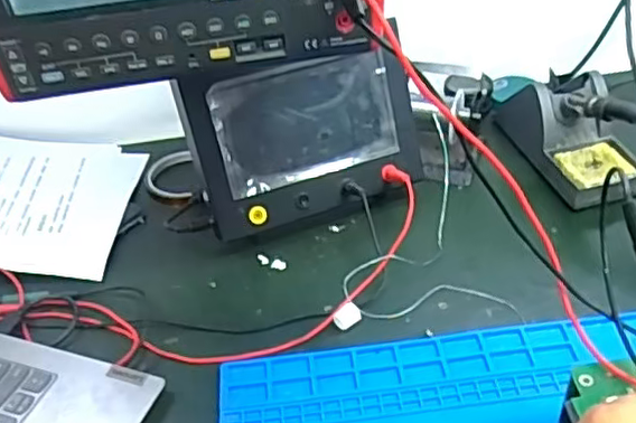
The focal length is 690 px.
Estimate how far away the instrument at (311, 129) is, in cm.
63.7
